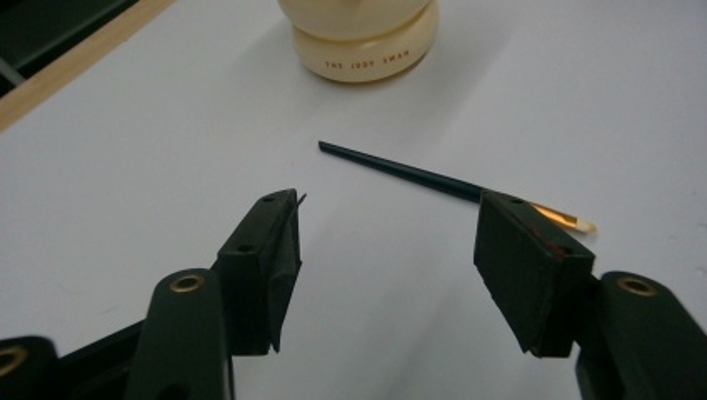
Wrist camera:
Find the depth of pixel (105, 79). The distance between the lens and pixel (105, 79) is 0.307 m.
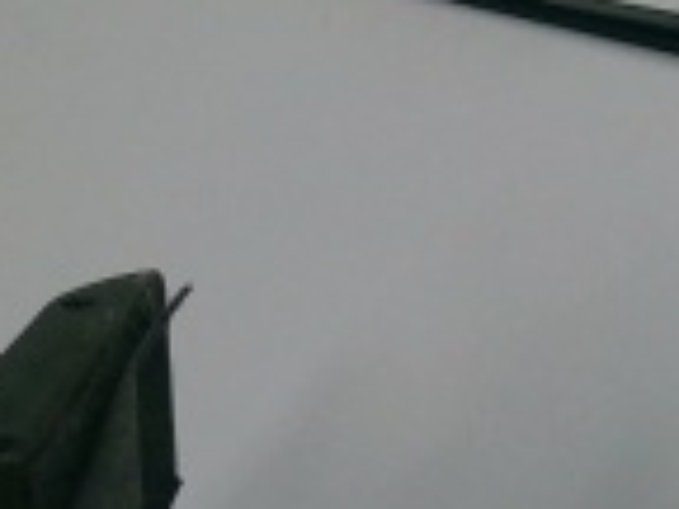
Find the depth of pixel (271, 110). The distance between the lens and pixel (271, 110) is 0.238 m.
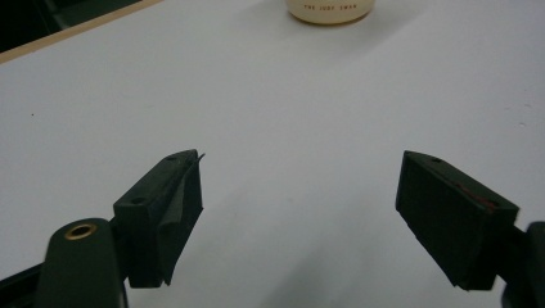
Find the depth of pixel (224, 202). The distance between the lens and pixel (224, 202) is 0.168 m.
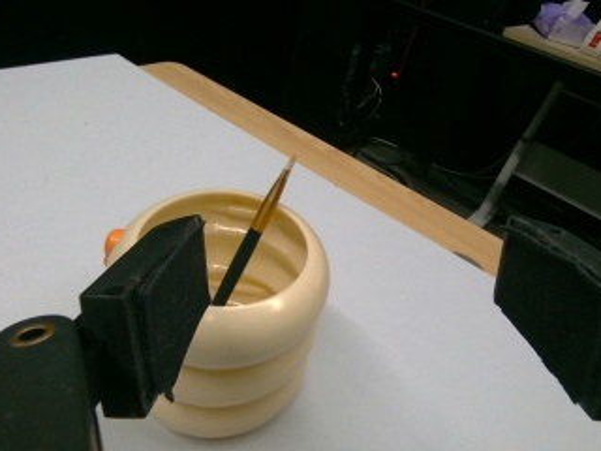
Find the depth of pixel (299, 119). The distance between the lens and pixel (299, 119) is 1.656 m.
